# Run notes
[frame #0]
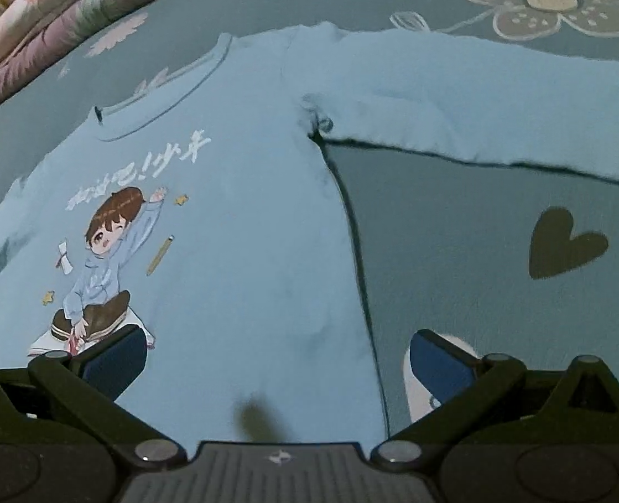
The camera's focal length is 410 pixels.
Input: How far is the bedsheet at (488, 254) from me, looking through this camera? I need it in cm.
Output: 18.0 centimeters.
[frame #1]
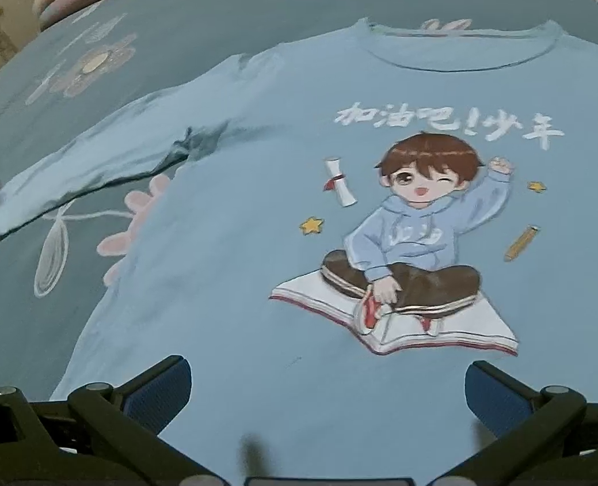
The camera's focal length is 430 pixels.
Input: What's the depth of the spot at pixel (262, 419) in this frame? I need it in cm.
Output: 19.3 centimeters.
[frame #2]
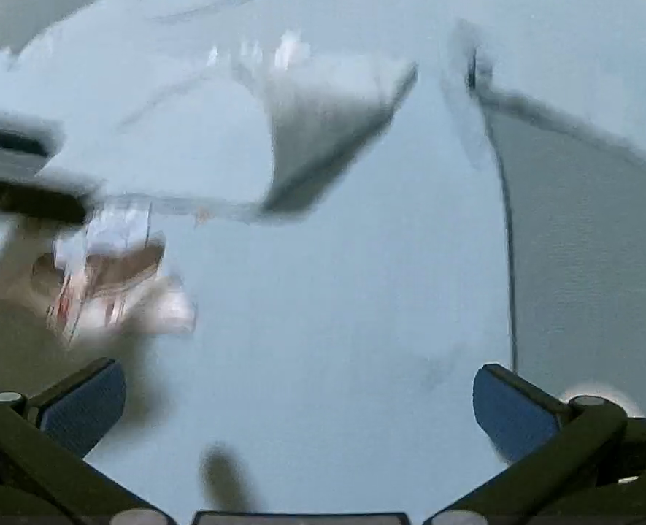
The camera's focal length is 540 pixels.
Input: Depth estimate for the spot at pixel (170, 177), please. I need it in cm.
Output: 26.2 centimeters.
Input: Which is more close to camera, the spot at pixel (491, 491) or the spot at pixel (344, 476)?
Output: The spot at pixel (491, 491).
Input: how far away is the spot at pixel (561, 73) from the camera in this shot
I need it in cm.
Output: 22.8 centimeters.
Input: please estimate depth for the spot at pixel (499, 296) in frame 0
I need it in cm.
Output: 16.8 centimeters.
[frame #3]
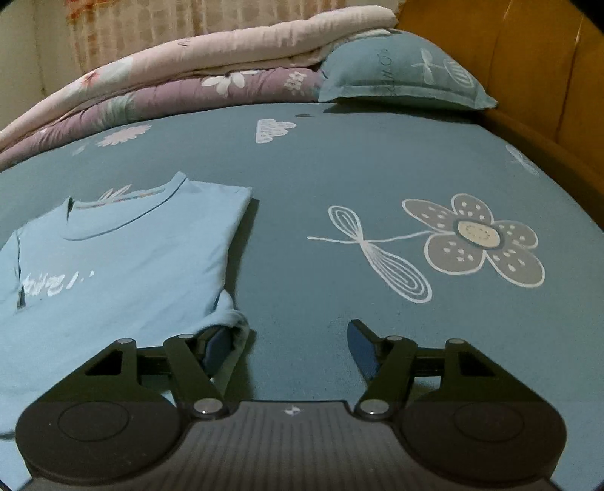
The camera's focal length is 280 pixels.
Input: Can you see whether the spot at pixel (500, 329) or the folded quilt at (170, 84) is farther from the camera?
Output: The folded quilt at (170, 84).
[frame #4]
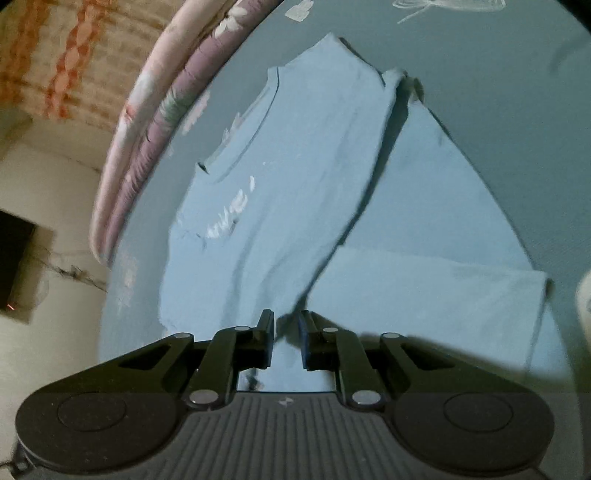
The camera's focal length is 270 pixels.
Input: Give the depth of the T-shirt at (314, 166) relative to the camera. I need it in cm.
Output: 19.8 centimeters.
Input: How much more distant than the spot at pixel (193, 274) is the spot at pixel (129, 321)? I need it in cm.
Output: 24.5 centimeters.
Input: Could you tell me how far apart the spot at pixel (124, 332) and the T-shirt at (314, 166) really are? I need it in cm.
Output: 65.1 centimeters.
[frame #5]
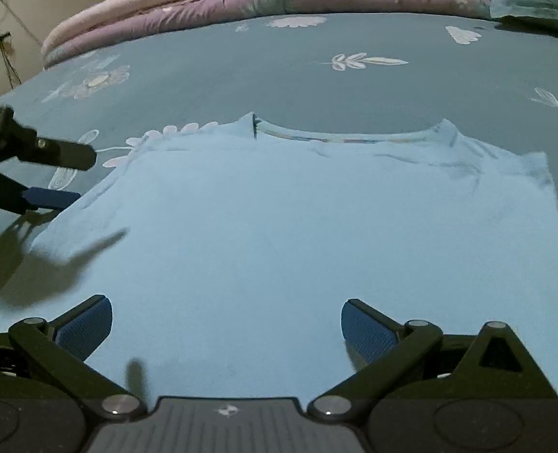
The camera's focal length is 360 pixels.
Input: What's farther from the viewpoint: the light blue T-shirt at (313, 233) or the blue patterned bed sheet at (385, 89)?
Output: The blue patterned bed sheet.
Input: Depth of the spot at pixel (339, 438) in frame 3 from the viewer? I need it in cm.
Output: 4.6 centimeters.
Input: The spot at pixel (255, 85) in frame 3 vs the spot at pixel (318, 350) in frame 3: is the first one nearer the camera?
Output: Nope.
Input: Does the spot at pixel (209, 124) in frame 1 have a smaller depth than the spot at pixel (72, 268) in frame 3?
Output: Nope.
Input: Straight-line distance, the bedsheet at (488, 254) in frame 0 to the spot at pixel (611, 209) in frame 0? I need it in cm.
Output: 7.2 centimeters.
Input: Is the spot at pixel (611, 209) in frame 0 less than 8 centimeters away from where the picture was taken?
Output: Nope.
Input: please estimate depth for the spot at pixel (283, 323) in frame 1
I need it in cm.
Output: 22.2 centimeters.
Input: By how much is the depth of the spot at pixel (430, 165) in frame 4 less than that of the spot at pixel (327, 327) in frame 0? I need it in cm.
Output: 6.3 centimeters.
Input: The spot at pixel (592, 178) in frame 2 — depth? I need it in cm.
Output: 19.9 centimeters.
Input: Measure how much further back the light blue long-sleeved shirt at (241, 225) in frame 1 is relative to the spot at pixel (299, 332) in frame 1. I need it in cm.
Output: 6.0 centimeters.
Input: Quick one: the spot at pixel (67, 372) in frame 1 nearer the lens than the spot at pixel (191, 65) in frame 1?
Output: Yep.
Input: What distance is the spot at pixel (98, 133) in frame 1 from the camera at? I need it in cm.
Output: 41.0 centimeters.
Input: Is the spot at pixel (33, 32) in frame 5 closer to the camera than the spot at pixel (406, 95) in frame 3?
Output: Nope.
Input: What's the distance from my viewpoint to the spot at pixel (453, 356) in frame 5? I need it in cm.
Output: 8.4 centimeters.
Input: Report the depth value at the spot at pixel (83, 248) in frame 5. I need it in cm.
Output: 24.1 centimeters.
